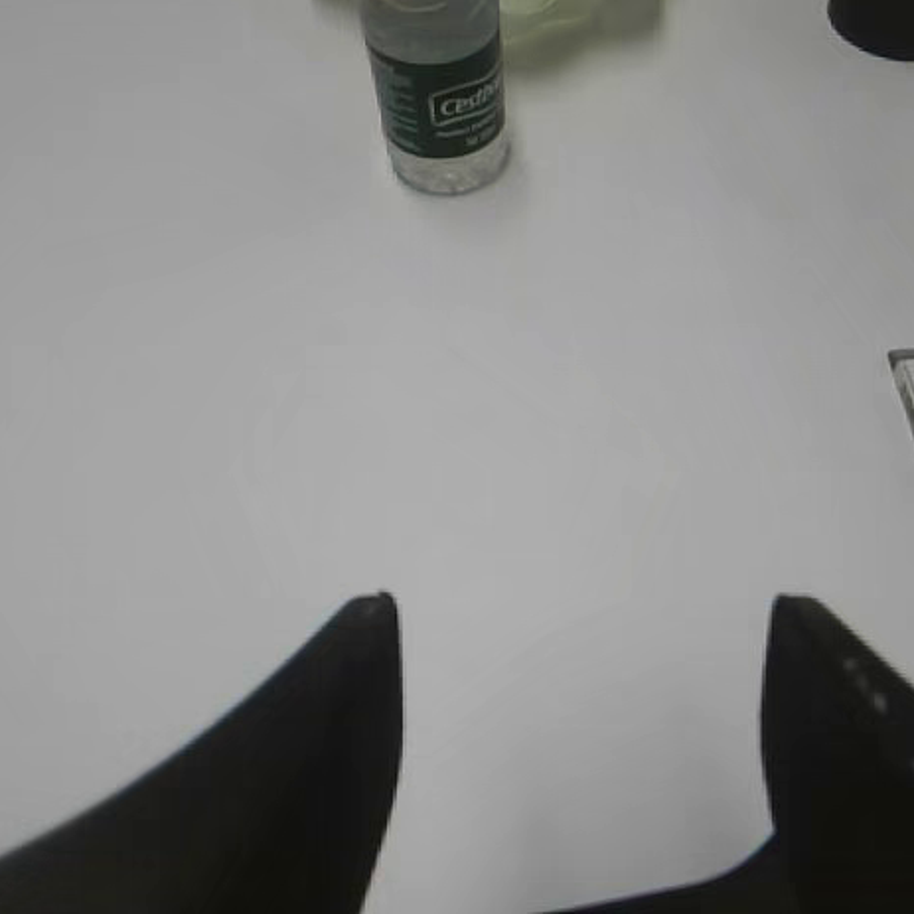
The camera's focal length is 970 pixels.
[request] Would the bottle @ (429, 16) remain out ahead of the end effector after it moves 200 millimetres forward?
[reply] yes
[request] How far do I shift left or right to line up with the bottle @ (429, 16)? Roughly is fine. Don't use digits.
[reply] fifty-six millimetres left
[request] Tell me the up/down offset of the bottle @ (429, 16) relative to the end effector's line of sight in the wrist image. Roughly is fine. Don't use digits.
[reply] eighty-one millimetres up
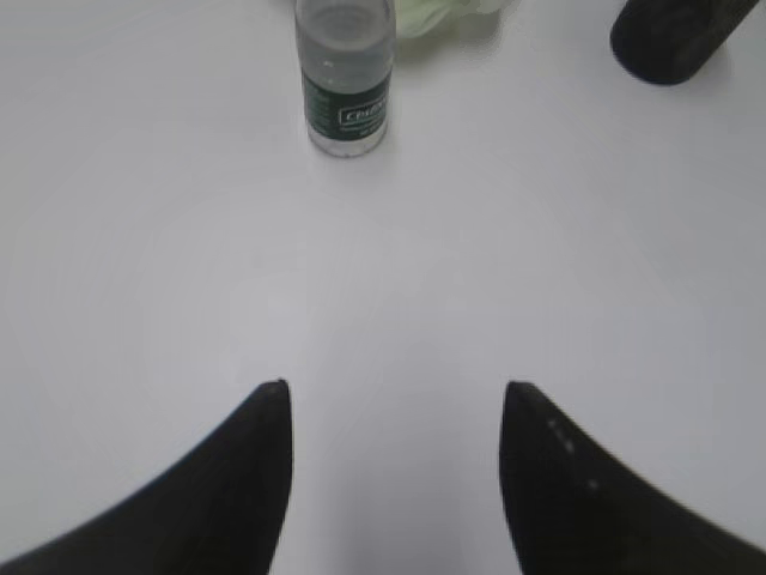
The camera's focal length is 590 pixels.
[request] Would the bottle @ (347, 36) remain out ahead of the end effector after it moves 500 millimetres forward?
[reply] no
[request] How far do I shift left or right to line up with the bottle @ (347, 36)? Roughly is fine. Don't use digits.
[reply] twenty-four millimetres left
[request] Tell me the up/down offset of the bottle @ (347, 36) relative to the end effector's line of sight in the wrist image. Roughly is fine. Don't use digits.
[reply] seventy-seven millimetres up
